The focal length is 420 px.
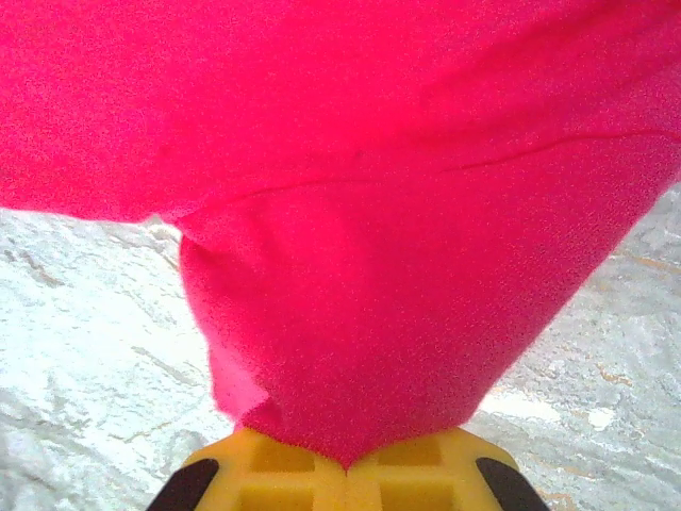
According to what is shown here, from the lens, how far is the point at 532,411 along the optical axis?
0.610ft

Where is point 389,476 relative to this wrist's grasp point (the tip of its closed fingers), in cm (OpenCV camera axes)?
(0.6, -0.3, -3.2)

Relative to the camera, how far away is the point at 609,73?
0.519 feet

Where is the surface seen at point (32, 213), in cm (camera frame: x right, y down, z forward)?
(-18.5, -2.6, 24.6)

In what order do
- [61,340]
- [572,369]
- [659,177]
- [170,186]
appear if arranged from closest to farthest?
1. [659,177]
2. [572,369]
3. [170,186]
4. [61,340]

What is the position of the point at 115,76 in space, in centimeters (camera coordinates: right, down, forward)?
(-11.8, -9.4, 21.5)

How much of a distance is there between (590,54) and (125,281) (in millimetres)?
250

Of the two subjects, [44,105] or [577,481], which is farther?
[44,105]

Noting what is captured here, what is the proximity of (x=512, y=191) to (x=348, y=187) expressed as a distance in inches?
2.71

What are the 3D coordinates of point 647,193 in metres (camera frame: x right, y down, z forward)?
(0.119, -0.025, 0.161)

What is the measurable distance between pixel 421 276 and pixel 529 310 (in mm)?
45

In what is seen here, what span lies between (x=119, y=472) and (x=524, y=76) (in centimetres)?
30.5

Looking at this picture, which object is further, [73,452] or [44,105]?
[73,452]

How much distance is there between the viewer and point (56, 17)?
0.219 meters

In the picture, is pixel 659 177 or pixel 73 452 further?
pixel 73 452

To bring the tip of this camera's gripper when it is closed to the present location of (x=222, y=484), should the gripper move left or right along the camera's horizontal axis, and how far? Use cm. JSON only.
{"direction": "left", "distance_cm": 1.8}

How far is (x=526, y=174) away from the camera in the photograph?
0.168 metres

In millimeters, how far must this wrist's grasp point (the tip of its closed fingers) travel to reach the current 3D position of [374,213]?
105

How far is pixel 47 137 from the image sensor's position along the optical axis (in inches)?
9.09

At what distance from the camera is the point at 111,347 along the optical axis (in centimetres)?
24.3

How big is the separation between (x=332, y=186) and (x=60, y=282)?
0.598ft

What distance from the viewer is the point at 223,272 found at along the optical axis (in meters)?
0.194

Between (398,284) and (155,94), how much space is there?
0.511 feet

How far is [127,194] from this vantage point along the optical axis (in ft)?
0.718

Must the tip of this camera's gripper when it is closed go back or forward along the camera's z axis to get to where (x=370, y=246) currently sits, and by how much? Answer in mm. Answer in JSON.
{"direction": "forward", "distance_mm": 86}

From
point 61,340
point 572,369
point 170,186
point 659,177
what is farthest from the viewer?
point 61,340

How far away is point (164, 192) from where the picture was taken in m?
0.211
